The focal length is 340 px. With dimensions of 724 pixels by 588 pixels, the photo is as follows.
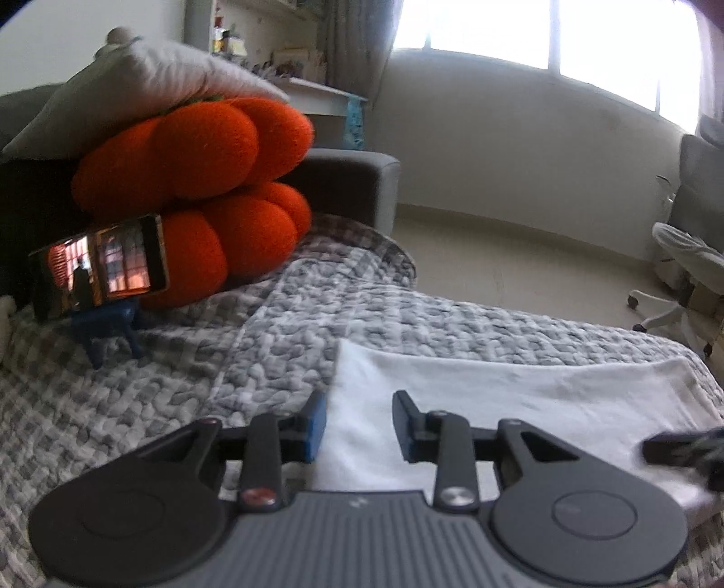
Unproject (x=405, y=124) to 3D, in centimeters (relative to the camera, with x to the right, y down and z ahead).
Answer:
(28.1, -113.7, 173.2)

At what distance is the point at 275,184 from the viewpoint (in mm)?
473

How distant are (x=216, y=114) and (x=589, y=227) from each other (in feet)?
7.068

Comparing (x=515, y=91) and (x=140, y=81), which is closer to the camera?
(x=140, y=81)

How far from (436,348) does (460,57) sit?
196.6 cm

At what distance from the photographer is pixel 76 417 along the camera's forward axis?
0.704 feet

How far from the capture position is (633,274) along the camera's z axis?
1610mm

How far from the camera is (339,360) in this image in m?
0.228

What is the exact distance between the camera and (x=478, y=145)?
5.528 feet

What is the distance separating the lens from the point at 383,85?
1.639 m

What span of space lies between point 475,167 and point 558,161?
52.0 cm

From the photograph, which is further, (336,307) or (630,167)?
(630,167)

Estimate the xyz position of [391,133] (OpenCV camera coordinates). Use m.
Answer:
(0.204, -1.098, 1.783)

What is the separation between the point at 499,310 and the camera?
0.388m

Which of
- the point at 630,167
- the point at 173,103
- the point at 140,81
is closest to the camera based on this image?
the point at 140,81

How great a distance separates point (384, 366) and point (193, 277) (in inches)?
8.99

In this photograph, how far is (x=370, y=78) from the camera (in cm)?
153.1

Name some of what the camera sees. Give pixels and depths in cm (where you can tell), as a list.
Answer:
- floor (520,253): 168.8 cm
- grey-and-white checked quilt (293,316): 33.8 cm
- grey pillow (135,77): 22.2 cm
- blue stand (113,325): 26.1 cm
- white office chair (692,250)
- phone (103,272): 25.5 cm
